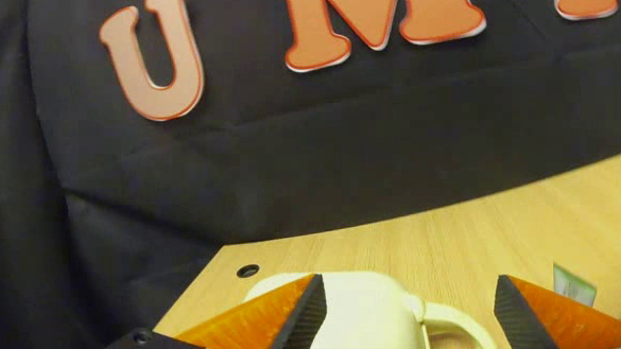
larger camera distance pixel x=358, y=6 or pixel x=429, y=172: Pixel x=429, y=172
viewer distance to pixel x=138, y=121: 708 millimeters
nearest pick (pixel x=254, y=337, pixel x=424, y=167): Pixel x=254, y=337
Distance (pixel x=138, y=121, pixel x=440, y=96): 651 millimeters
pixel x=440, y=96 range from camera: 545 millimeters
